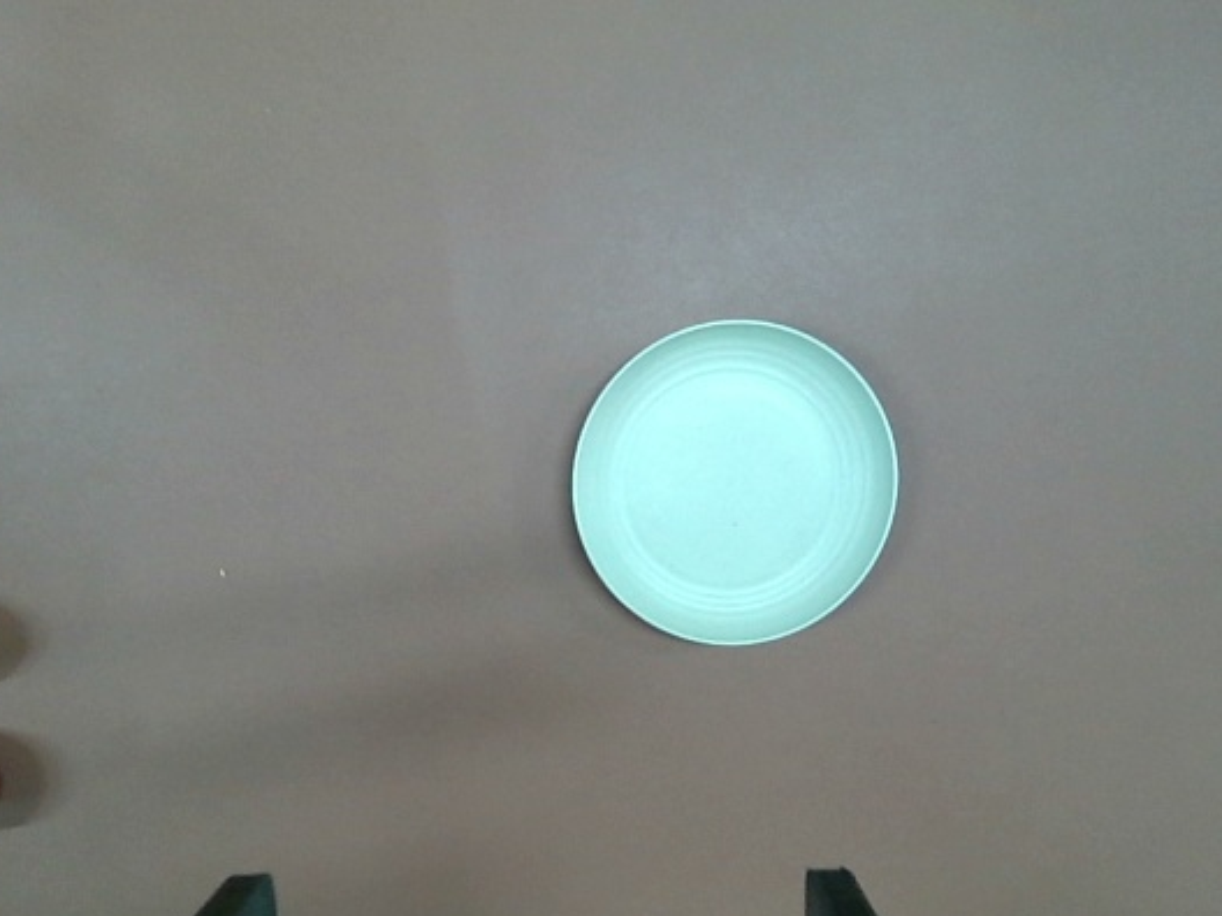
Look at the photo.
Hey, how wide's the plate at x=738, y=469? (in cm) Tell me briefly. Width-wise, the plate at x=738, y=469 comes in at 22.3 cm.
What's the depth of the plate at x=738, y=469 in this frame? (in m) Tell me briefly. In this image, the depth of the plate at x=738, y=469 is roughly 0.634 m.
